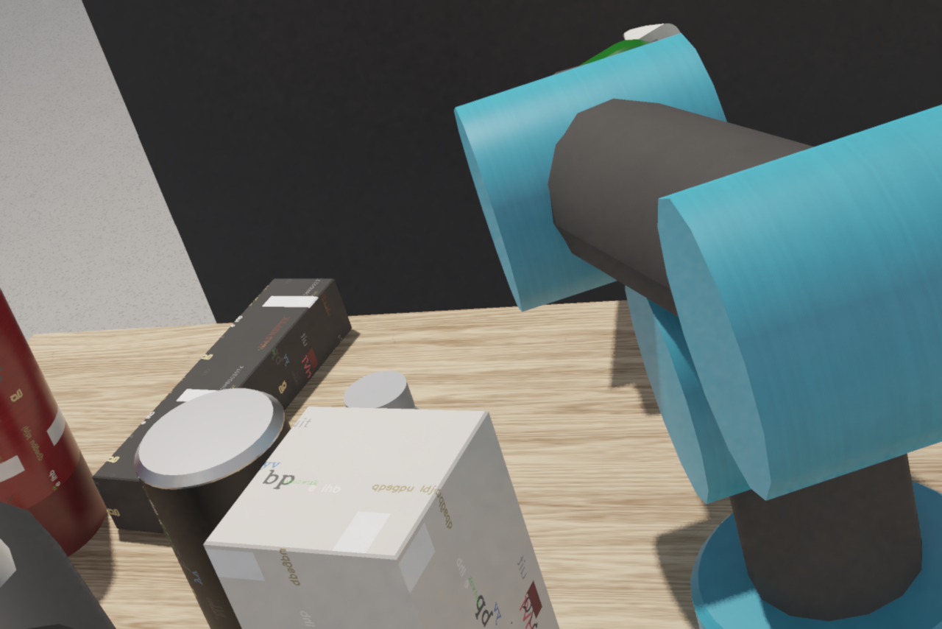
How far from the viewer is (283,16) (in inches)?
46.34

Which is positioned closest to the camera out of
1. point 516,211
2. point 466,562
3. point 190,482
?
point 466,562

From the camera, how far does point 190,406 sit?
769 mm

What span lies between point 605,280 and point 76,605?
0.26m

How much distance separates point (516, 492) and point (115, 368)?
13.95 inches

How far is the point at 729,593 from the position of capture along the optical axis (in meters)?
0.67

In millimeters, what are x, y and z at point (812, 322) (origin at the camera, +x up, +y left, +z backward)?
(-2, -91, -425)

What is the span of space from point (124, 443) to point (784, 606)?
16.19 inches

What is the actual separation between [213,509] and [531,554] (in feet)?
0.80

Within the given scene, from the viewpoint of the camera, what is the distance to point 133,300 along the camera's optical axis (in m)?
2.83

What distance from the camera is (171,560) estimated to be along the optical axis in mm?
858

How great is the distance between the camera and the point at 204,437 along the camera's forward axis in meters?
0.74

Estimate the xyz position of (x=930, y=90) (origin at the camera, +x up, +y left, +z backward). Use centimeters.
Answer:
(14.7, -30.3, -105.1)

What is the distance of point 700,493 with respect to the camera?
0.61 metres

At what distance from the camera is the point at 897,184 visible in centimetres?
43.6

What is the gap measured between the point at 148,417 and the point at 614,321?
0.28 meters

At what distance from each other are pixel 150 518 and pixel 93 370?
0.712 ft

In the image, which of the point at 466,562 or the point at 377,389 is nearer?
the point at 466,562

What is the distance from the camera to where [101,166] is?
134.63 inches

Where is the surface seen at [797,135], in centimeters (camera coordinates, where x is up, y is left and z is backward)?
(12.3, -22.5, -110.0)

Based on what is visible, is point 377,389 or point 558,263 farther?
point 377,389

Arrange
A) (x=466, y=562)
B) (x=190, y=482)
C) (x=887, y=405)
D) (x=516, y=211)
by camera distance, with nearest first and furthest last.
1. (x=887, y=405)
2. (x=466, y=562)
3. (x=516, y=211)
4. (x=190, y=482)
